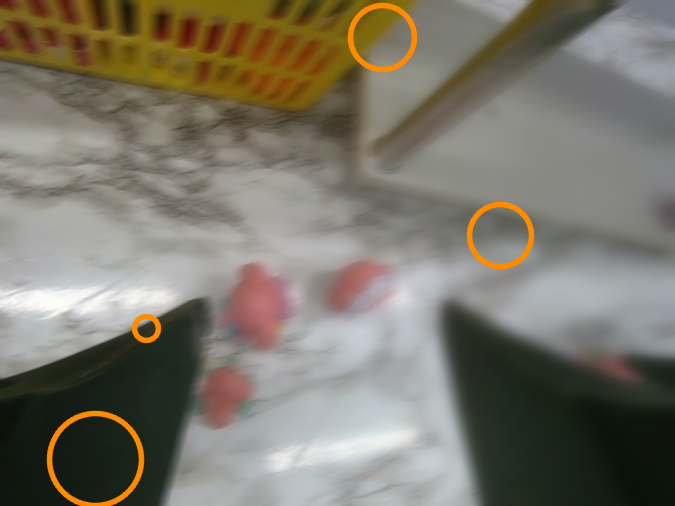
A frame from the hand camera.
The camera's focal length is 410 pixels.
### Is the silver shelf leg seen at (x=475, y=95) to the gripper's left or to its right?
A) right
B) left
A

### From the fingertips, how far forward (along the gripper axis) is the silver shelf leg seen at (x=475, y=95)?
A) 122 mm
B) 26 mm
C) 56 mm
A

